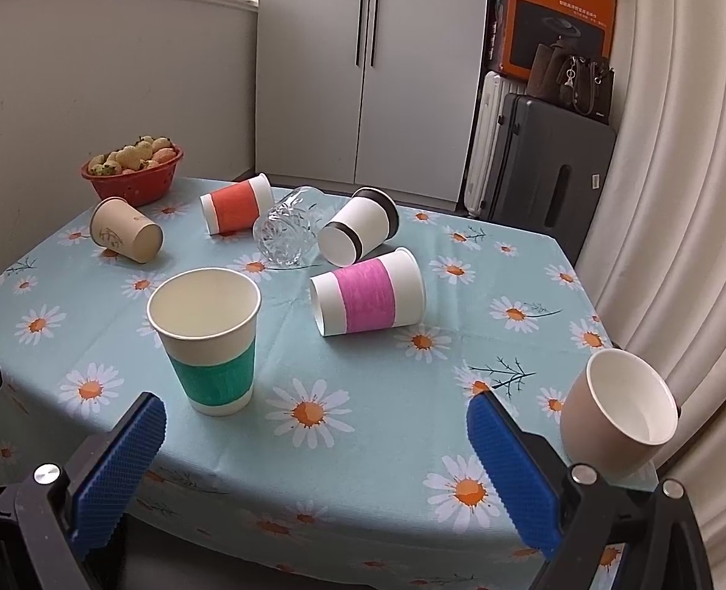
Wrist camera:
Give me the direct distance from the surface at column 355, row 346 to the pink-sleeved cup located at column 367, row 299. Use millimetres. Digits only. 49
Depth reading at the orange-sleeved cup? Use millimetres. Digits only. 455
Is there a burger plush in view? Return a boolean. False
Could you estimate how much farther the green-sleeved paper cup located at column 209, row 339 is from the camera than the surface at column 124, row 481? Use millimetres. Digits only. 130
